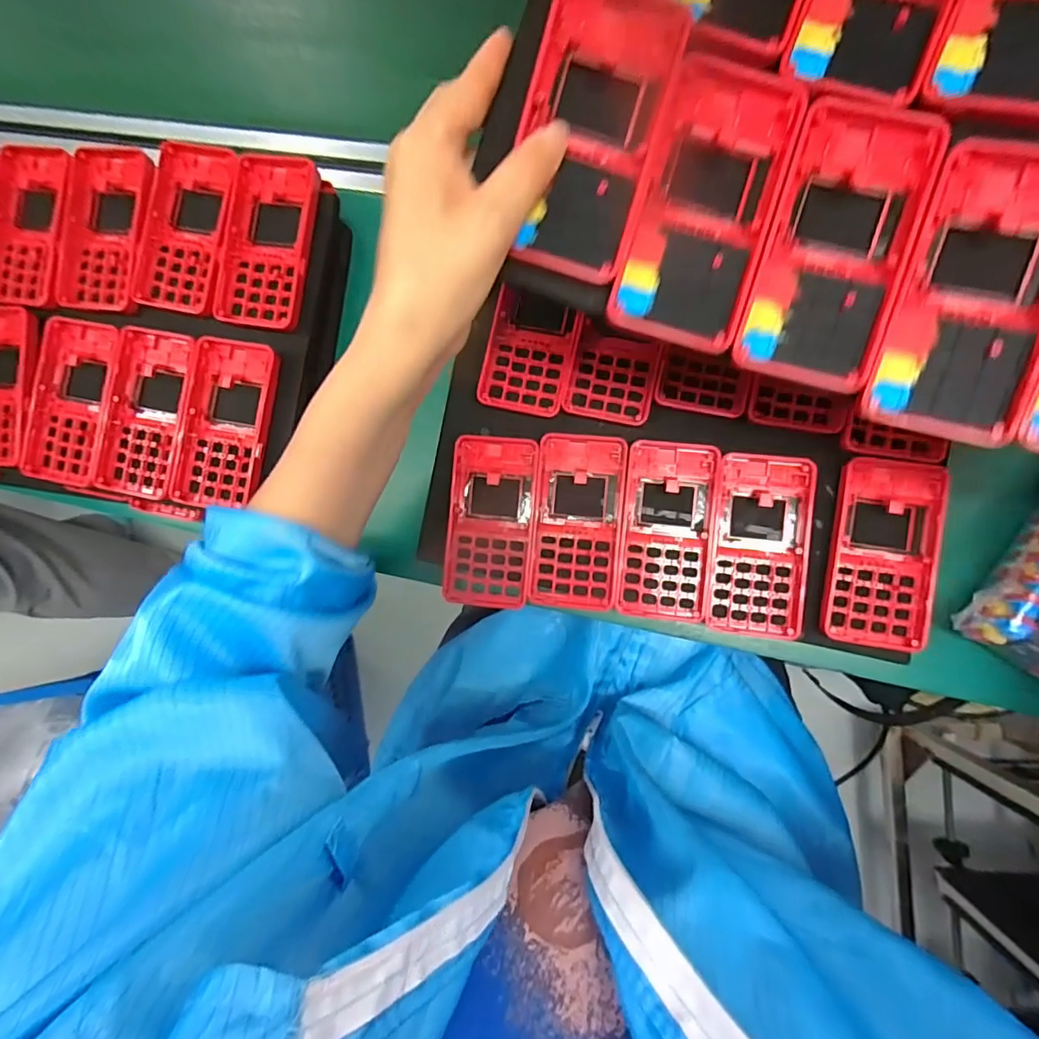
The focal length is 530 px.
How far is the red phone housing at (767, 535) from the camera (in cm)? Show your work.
Edge pixels: (768, 455), (751, 635)
True size ≈ 12.3 cm
Apparent size = sqrt((768 - 751)^2 + (635 - 455)^2) = 181 px
Depth = focal length * true size / apparent size = 530 * 12.3 / 181 = 36.0 cm
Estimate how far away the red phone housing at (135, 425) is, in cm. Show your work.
Edge pixels: (162, 331), (132, 499)
True size ≈ 12.6 cm
Apparent size = sqrt((162 - 132)^2 + (499 - 331)^2) = 171 px
Depth = focal length * true size / apparent size = 530 * 12.6 / 171 = 39.1 cm
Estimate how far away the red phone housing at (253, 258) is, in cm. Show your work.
Edge pixels: (282, 156), (253, 328)
True size ≈ 12.8 cm
Apparent size = sqrt((282 - 253)^2 + (328 - 156)^2) = 174 px
Depth = focal length * true size / apparent size = 530 * 12.8 / 174 = 39.0 cm
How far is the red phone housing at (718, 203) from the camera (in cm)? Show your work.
Edge pixels: (749, 68), (660, 341)
True size ≈ 13.5 cm
Apparent size = sqrt((749 - 660)^2 + (341 - 68)^2) = 287 px
Depth = focal length * true size / apparent size = 530 * 13.5 / 287 = 24.9 cm
